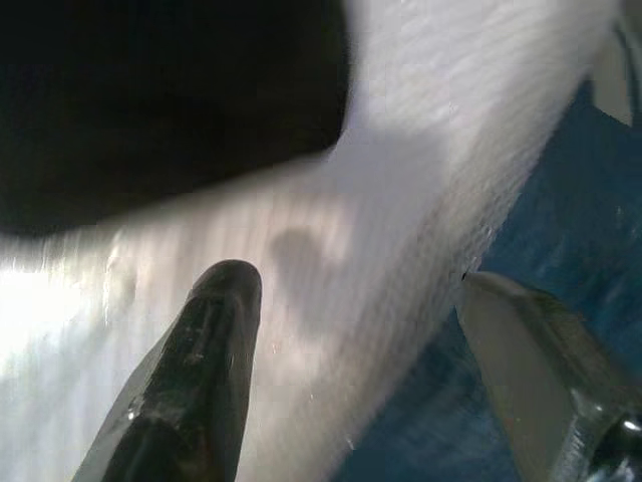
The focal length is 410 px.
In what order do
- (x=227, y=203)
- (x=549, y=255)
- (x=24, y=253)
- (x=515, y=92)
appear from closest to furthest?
1. (x=24, y=253)
2. (x=227, y=203)
3. (x=515, y=92)
4. (x=549, y=255)

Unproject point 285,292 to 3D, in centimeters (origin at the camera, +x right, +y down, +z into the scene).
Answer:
(-1.7, 2.3, 17.6)

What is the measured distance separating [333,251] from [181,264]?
0.218 feet

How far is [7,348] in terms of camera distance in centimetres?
12.8

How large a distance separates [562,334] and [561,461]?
0.063ft

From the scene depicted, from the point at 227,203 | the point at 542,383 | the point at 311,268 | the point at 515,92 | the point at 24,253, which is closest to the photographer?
the point at 542,383

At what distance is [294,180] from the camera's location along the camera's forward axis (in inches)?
6.35

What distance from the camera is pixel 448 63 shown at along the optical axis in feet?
0.61

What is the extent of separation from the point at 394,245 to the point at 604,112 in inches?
8.29

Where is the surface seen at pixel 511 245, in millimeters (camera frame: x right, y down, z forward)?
(121, 3, 266)

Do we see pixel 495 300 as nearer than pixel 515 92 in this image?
Yes

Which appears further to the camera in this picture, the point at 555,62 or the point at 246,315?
the point at 555,62

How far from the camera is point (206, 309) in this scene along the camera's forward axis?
0.236ft

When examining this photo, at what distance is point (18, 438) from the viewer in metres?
0.14

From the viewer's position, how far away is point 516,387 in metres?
0.08

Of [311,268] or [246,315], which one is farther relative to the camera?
[311,268]

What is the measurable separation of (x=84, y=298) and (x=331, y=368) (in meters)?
0.12

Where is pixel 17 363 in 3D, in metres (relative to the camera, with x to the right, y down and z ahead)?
(-0.099, 0.040, 0.130)

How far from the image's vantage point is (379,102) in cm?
17.1

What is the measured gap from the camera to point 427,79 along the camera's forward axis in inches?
7.12

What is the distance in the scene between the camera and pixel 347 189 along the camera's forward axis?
0.18 meters

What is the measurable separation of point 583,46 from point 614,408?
0.27m

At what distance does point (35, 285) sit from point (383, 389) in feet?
0.60
